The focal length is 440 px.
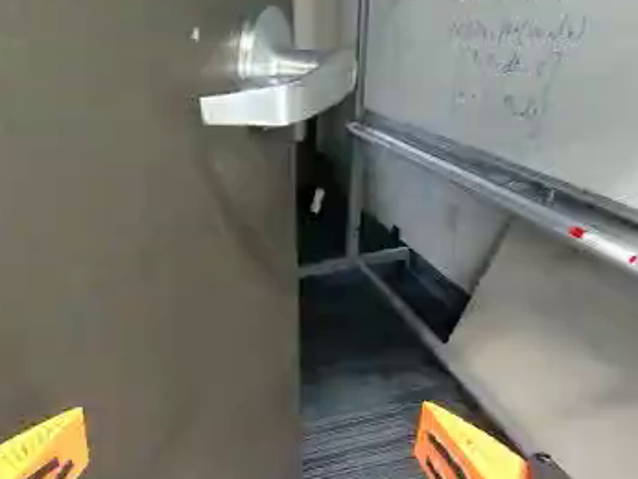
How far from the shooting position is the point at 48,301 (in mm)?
179

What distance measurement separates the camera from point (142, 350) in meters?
0.247

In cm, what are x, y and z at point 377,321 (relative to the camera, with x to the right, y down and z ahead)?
(22.1, 32.7, 175.8)

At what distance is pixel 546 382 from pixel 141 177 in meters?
1.255

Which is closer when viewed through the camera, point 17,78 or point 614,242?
point 17,78

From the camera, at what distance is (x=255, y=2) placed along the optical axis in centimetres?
34.1

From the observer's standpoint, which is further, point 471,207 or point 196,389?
point 471,207

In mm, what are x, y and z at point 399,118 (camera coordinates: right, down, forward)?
(231, -357, 1490)

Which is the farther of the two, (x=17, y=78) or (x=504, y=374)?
(x=504, y=374)

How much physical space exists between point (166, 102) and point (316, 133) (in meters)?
2.810

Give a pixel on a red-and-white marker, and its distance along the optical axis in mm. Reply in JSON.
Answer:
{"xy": [605, 245], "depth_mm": 827}

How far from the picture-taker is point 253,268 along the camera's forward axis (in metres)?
0.392

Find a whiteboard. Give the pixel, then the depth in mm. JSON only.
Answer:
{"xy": [598, 37], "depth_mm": 879}

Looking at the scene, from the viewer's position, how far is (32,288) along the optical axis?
171 millimetres

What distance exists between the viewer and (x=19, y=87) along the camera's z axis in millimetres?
162

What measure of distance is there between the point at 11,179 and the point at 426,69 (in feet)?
4.290

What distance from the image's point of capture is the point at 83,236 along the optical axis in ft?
0.648

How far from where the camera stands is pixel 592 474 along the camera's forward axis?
105.4 centimetres

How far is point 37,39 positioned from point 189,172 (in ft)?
0.391
